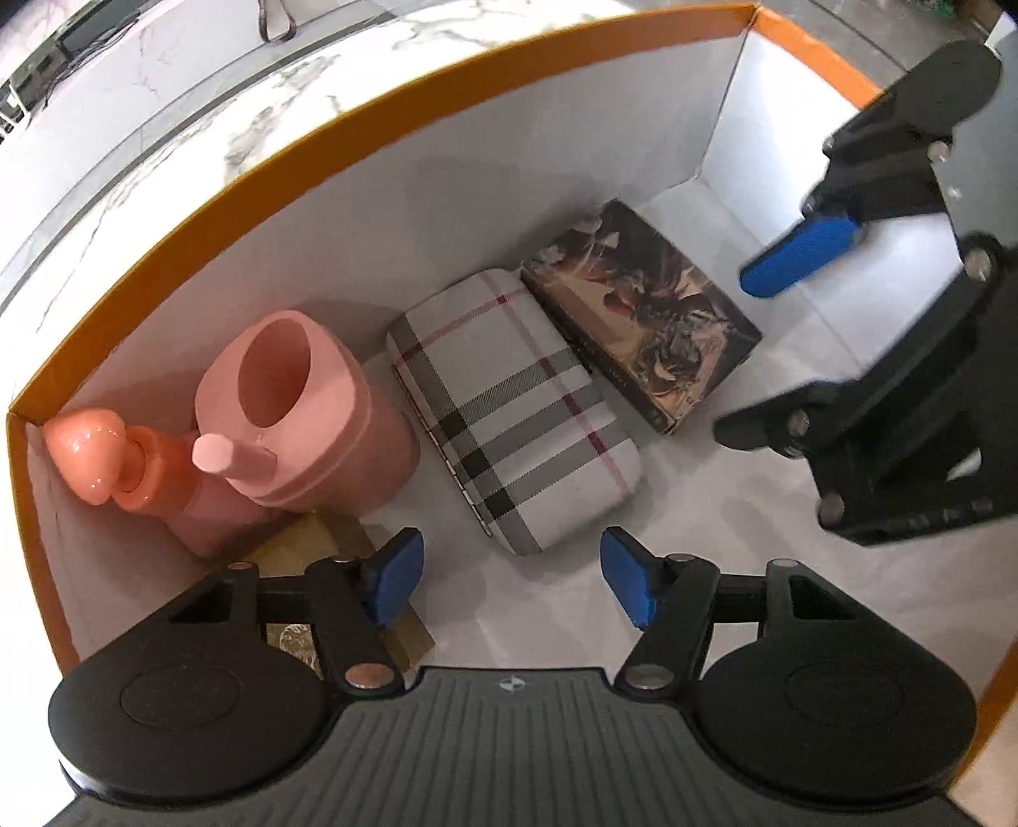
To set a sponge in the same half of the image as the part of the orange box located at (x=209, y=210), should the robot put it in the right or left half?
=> left
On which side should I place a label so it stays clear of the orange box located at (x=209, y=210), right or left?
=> right
